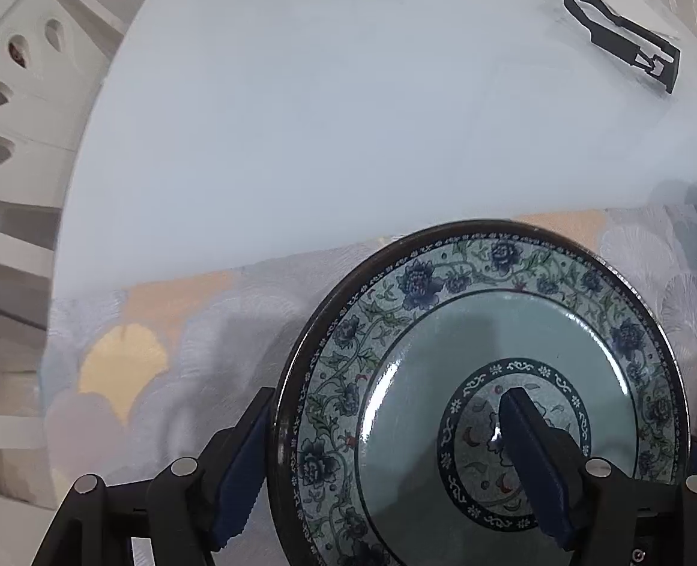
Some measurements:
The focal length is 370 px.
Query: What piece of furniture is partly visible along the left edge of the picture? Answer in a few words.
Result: A white plastic chair
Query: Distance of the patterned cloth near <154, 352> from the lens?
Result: It's about 14.3 cm away.
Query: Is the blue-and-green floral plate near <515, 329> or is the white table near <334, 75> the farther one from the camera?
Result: I think the white table.
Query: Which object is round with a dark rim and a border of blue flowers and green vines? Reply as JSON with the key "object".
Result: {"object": "plate"}
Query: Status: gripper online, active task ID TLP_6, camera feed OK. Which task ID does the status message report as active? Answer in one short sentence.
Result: The active task ID is TLP_6.
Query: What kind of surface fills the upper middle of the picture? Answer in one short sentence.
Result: It is a smooth white tabletop.
